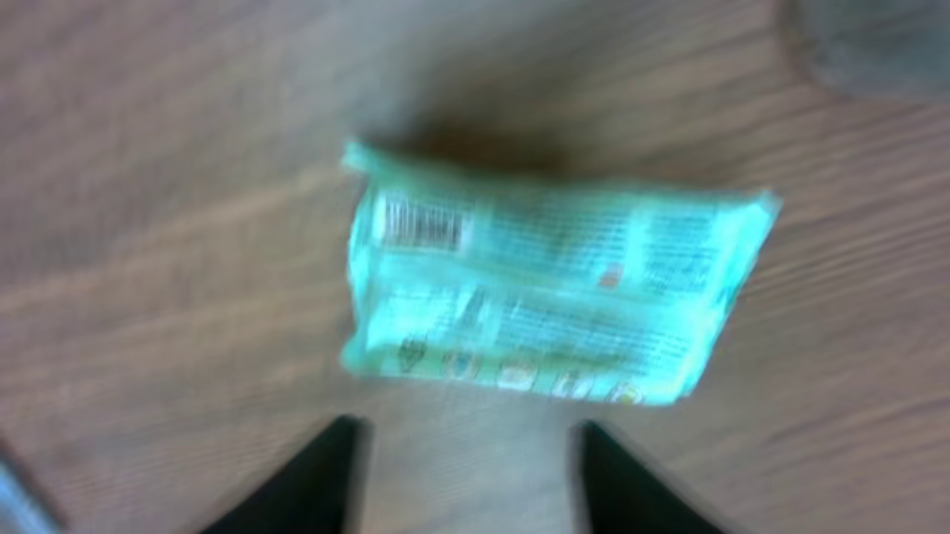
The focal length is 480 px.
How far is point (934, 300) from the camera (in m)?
0.18
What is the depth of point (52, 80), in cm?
14.7
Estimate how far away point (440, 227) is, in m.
0.14
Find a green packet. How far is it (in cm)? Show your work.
Location: (542, 289)
Endpoints: (536, 392), (561, 187)
Size in pixels = √((561 - 536)² + (392 - 187)²) = 207 px
Actual size ≈ 7.0 cm
Distance = focal length · actual size / size in pixels = 480 · 7.0 / 207 = 16.2 cm
